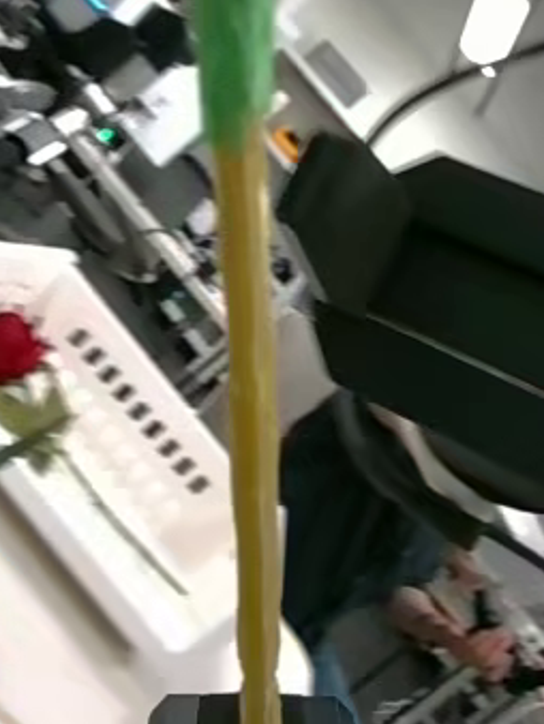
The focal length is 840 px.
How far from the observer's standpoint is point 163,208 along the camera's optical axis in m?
3.15

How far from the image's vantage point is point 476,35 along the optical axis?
205.35 inches

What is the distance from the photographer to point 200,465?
0.90 meters

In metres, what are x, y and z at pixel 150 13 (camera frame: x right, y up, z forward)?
(-0.314, 0.906, 2.115)

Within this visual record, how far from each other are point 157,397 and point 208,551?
16.8 cm

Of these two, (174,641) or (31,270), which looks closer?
(174,641)

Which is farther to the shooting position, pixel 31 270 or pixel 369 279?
pixel 31 270

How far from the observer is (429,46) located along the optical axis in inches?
237.88

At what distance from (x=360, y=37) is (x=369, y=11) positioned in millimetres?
204

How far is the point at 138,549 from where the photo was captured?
31.59 inches

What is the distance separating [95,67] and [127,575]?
5.694 ft

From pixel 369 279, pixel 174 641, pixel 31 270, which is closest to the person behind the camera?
pixel 369 279

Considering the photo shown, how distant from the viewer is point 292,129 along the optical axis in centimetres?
604.2

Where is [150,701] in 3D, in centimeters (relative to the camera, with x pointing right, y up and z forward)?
(-9.3, -25.9, 66.0)

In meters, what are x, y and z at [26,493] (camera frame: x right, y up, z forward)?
(-0.185, -0.099, 0.639)

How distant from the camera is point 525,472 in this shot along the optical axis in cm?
19.6

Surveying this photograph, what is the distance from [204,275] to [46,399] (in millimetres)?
2266

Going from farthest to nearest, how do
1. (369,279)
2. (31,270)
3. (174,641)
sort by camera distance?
(31,270), (174,641), (369,279)

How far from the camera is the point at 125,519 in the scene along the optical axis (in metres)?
0.83

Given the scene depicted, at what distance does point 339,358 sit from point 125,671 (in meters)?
0.52

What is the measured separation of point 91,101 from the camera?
2.15 meters

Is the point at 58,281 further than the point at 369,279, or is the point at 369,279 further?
the point at 58,281

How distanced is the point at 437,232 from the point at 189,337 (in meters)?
4.56
